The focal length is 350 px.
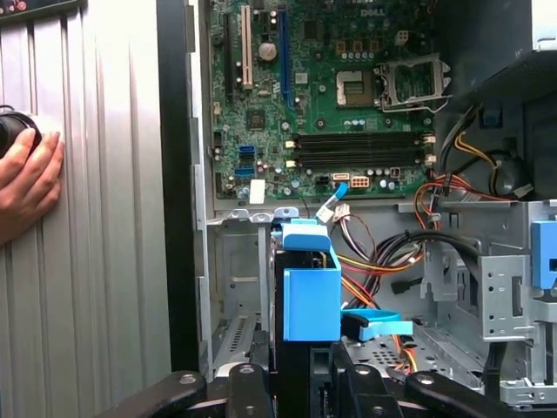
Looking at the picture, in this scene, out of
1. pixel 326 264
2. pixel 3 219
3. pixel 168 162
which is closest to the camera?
pixel 326 264

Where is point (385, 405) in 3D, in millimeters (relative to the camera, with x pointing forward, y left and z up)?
(88, -27, -49)

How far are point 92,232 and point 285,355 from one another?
36.4 cm

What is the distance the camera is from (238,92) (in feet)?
1.258

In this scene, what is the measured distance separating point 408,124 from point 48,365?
51.0cm

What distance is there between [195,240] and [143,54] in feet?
0.936

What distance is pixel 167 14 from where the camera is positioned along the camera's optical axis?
22.5cm

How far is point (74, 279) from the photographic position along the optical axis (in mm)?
410

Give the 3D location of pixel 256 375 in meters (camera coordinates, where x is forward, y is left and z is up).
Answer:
(0.106, 0.007, -0.050)

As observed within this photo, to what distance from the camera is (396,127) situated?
1.256ft

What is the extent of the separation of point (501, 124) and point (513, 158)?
4.2cm

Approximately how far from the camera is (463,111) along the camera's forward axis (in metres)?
0.389

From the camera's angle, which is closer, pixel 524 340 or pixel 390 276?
pixel 524 340

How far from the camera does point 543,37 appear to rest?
0.783 ft

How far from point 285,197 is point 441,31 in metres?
0.245

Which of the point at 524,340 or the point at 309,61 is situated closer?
the point at 524,340

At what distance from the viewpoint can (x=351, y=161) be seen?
14.89 inches

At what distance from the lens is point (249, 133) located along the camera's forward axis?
38.5 centimetres

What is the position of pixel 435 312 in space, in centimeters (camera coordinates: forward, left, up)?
(39.6, -18.2, -11.4)

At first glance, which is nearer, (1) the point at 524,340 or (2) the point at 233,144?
(1) the point at 524,340

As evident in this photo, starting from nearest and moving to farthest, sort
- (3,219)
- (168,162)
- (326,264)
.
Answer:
(326,264) → (168,162) → (3,219)

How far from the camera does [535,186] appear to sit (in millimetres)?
374

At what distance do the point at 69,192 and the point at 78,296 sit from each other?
4.95 inches
